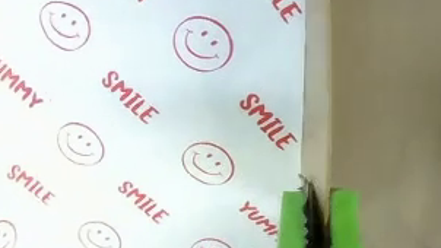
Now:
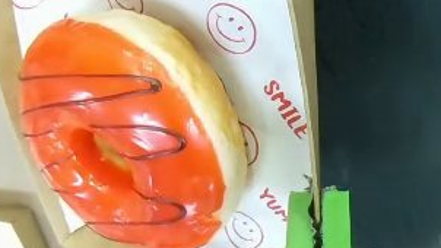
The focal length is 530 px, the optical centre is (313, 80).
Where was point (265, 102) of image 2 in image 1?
moved
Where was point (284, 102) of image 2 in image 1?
moved
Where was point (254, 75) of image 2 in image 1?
moved
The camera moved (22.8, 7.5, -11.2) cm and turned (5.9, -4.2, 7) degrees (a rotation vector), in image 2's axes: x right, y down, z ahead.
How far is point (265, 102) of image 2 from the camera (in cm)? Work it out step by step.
Match in image 1: it moved, so can't triangulate
Estimated depth ≈ 15.2 cm
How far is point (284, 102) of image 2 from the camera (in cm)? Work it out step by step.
Match in image 1: it moved, so can't triangulate
Estimated depth ≈ 15.0 cm
